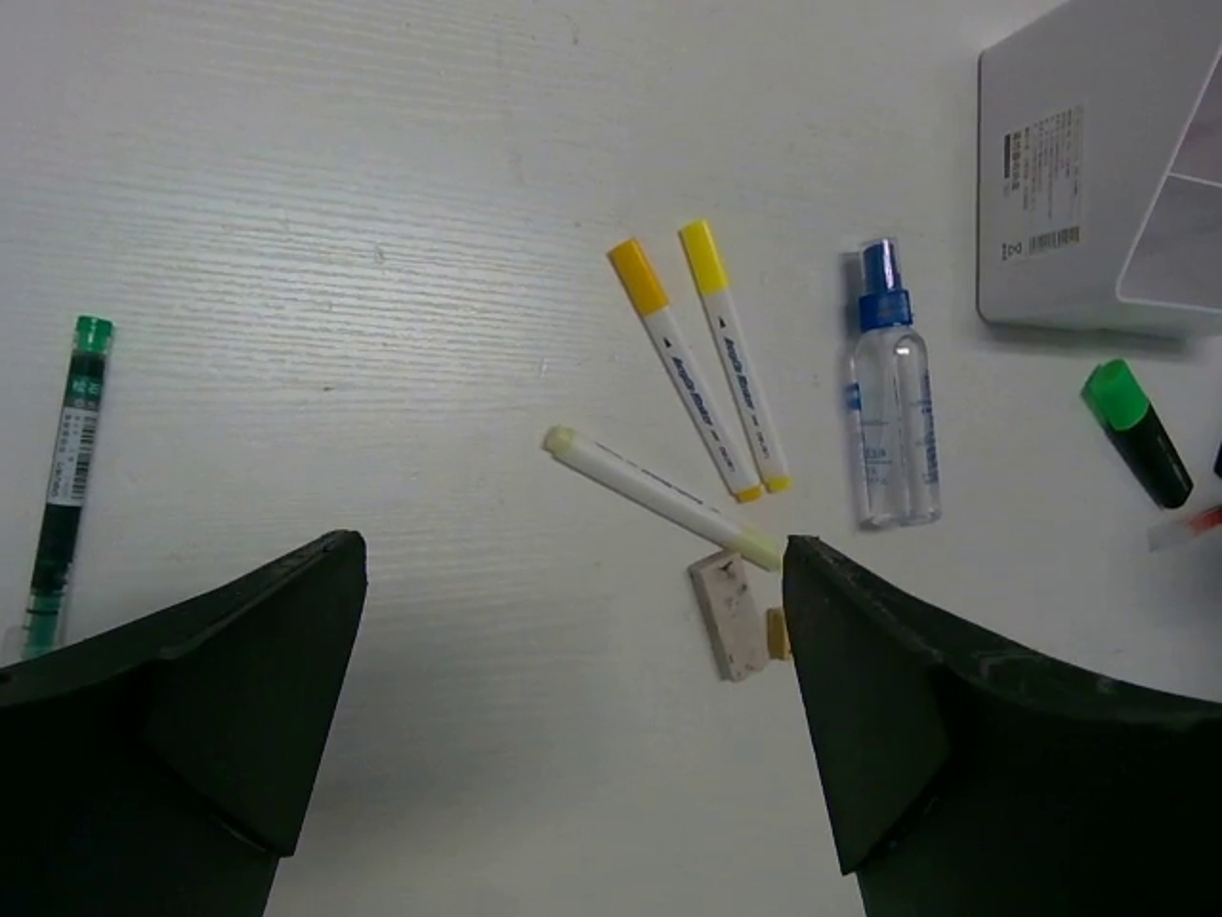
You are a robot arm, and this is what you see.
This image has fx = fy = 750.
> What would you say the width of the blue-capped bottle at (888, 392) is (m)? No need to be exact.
0.03 m
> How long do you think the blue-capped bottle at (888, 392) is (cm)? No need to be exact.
13 cm
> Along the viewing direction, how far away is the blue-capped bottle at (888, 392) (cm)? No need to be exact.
34 cm
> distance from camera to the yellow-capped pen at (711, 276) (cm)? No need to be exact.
32 cm
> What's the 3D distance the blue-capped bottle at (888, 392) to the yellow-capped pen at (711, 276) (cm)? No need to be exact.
10 cm
